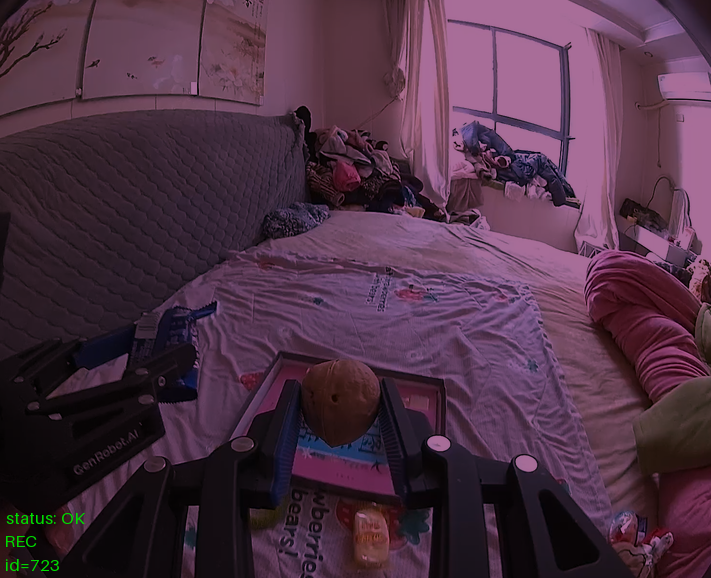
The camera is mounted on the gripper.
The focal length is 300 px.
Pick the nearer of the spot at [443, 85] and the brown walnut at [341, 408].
the brown walnut at [341, 408]
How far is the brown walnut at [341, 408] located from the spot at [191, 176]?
3.4 feet
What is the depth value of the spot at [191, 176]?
2.8 feet
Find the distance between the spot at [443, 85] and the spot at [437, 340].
7.8 feet
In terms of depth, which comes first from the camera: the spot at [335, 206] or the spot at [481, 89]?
the spot at [335, 206]
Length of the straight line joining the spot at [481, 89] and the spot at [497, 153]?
2.9 feet
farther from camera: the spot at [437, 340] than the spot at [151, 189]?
no
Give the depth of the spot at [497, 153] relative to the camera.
8.1 feet
